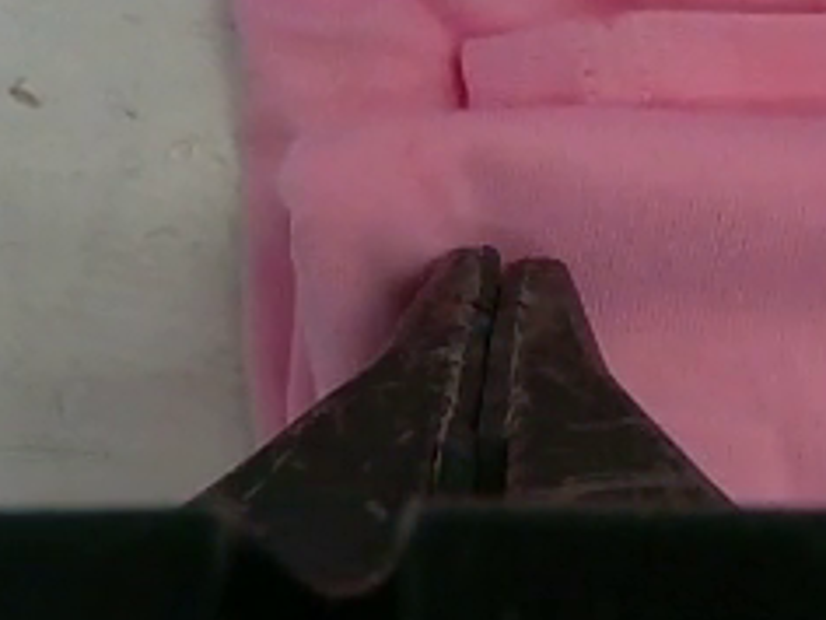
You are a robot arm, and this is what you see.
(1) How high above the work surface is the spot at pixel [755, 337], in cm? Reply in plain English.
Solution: Relative to the work surface, the height of the spot at pixel [755, 337] is 1.7 cm.
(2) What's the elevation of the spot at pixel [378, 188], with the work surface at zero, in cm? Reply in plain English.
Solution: The spot at pixel [378, 188] is 2.0 cm above the work surface.
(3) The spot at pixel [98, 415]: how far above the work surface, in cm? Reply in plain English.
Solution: Relative to the work surface, the height of the spot at pixel [98, 415] is 0.0 cm.
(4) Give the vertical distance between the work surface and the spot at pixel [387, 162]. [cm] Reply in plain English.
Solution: The spot at pixel [387, 162] is 1.9 cm above the work surface.
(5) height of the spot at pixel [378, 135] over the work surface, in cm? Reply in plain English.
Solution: Relative to the work surface, the height of the spot at pixel [378, 135] is 1.7 cm.
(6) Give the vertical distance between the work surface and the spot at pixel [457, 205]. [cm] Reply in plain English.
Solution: Measured up from the work surface, the spot at pixel [457, 205] is at 1.9 cm.
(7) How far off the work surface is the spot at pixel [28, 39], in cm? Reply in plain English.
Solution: The spot at pixel [28, 39] is 0.0 cm above the work surface.
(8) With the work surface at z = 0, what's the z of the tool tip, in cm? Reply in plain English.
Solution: To bring its tips level with the work surface, the hand must descend 1.9 cm.
